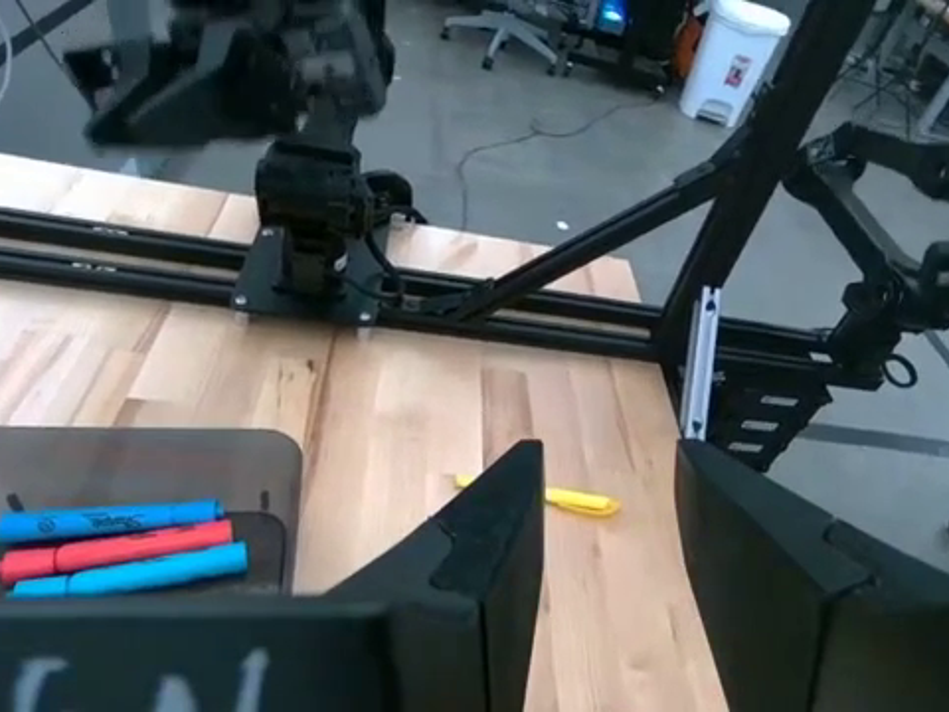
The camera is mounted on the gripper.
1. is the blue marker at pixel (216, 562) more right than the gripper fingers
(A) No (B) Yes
A
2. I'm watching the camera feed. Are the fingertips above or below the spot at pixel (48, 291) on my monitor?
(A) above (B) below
B
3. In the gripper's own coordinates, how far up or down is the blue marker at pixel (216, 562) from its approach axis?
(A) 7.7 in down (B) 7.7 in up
A
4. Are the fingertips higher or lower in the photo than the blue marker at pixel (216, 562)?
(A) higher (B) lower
A
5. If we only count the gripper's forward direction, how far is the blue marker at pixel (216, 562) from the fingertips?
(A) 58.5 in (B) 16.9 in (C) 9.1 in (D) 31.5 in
C
